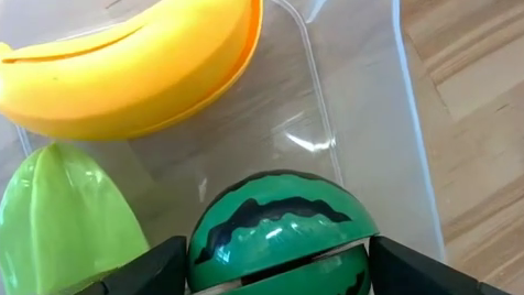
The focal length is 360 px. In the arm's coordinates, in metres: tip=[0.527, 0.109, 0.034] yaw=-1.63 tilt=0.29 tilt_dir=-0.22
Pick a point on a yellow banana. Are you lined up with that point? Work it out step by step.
Yellow banana: pixel (117, 69)
Going straight down, the gripper lands at: (285, 255)
Gap right in the picture ≈ -0.048 m
Gap up in the picture ≈ 0.054 m
Picture right, in the arm's axes = (cos(yaw), sin(yaw)) = (cos(-1.63), sin(-1.63)) = (-0.059, -0.998)
Picture up, in the arm's axes = (-sin(yaw), cos(yaw)) = (0.998, -0.059)
Move = gap right * picture right + gap up * picture up = -0.048 * (-0.059, -0.998) + 0.054 * (0.998, -0.059) = (0.057, 0.045) m
Goal = tip + move = (0.527, 0.109) + (0.057, 0.045) = (0.584, 0.154) m
Distance to move = sqrt(0.057^2 + 0.045^2) = 0.073 m
Lined up (within 0.02 m)? 0.073 >= 0.02, so no
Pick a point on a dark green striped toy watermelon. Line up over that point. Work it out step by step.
Dark green striped toy watermelon: pixel (277, 277)
Going straight down, the gripper lands at: (285, 255)
Gap right in the picture ≈ -0.005 m
Gap up in the picture ≈ 0.000 m
Picture right, in the arm's axes = (cos(yaw), sin(yaw)) = (cos(-1.63), sin(-1.63)) = (-0.059, -0.998)
Picture up, in the arm's axes = (-sin(yaw), cos(yaw)) = (0.998, -0.059)
Move = gap right * picture right + gap up * picture up = -0.005 * (-0.059, -0.998) + 0.000 * (0.998, -0.059) = (0.000, 0.005) m
Goal = tip + move = (0.527, 0.109) + (0.000, 0.005) = (0.527, 0.114) m
Distance to move = sqrt(0.000^2 + 0.005^2) = 0.005 m
Already lined up (within 0.02 m)? 0.005 < 0.02, so yes
